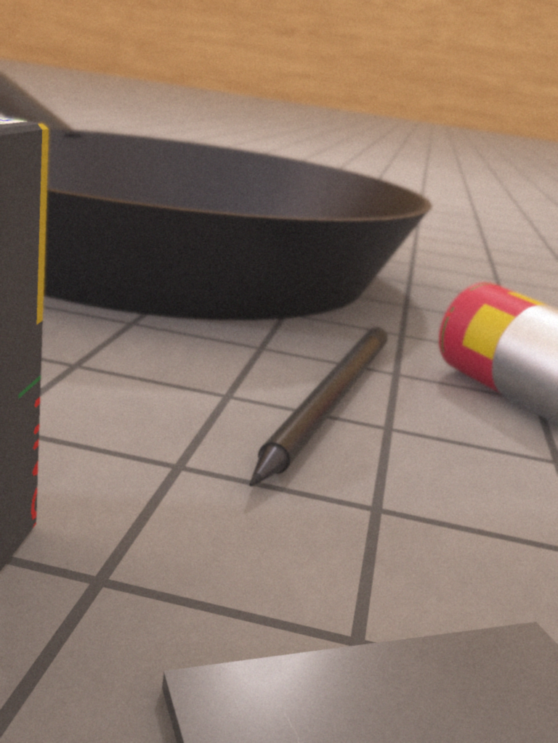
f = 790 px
Depth check: which is nearer the camera, the spot at (503, 458) or the pan at pixel (206, 244)?
The spot at (503, 458)

Distance from camera to the spot at (261, 195) minus distance to the spot at (51, 224): what is it?
19.8 cm

Estimate how far from the lens the spot at (350, 606) is.
14.8 cm

How far is the pan at pixel (206, 244) away from the pen at pixel (316, 408)?
8.6 cm

Less than 35 cm from the camera: is that where the pen at pixel (316, 408) is? (Y/N)
Y

Please report the distance between the lens and the spot at (178, 288).
28.6 cm

